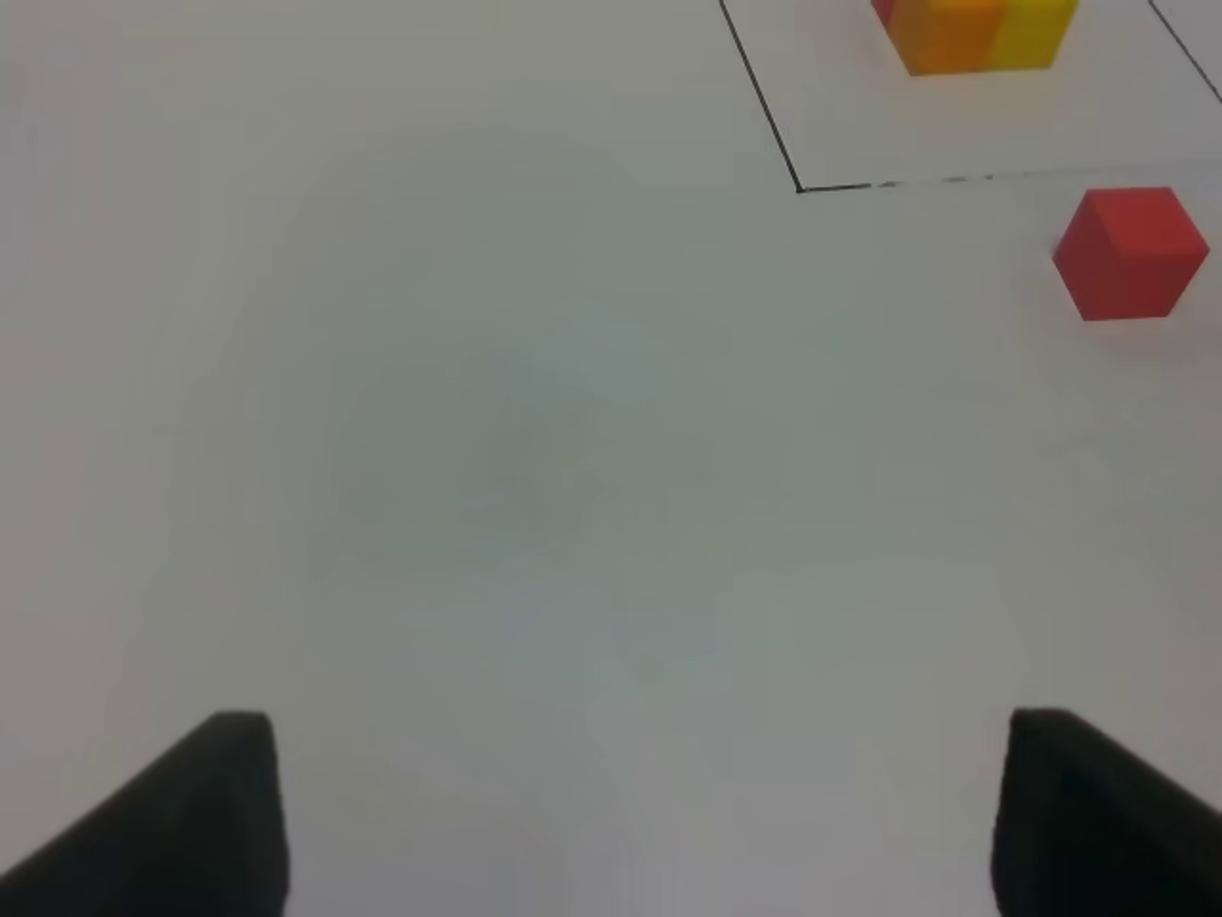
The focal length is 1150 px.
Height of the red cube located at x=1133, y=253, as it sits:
4.0 cm
